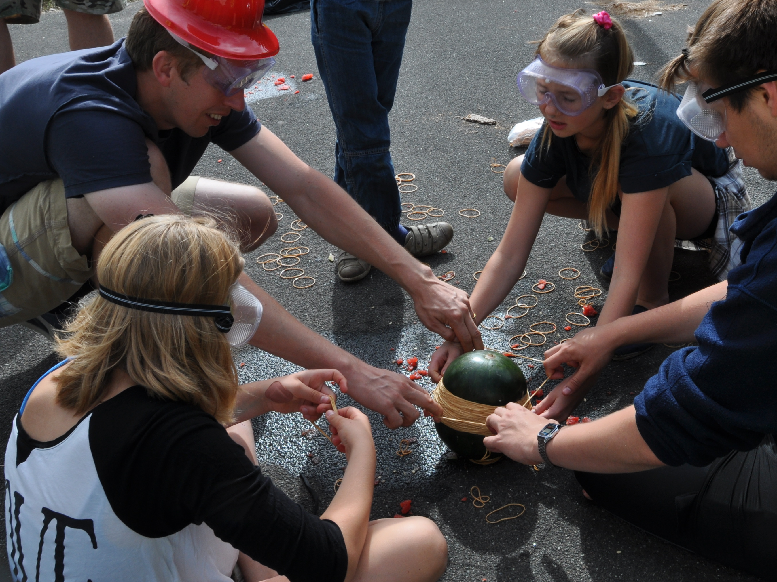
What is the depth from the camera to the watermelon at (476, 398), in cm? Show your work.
Edge pixels: (512, 360), (440, 439)
Actual size parallel to the image plane ≈ 34.7 cm
Size in pixels = √((512 - 440)² + (439 - 360)²) = 107 px
Focal length ≈ 900 px
Distance from the camera = focal length · actual size / size in pixels = 900 · 34.7 / 107 = 291.9 cm
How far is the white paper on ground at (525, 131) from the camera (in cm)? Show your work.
Edge pixels: (508, 135), (541, 126)
Actual size parallel to the image plane ≈ 20.7 cm
Size in pixels = √((541 - 508)² + (135 - 126)²) = 34 px
Distance from the camera = focal length · actual size / size in pixels = 900 · 20.7 / 34 = 547.9 cm
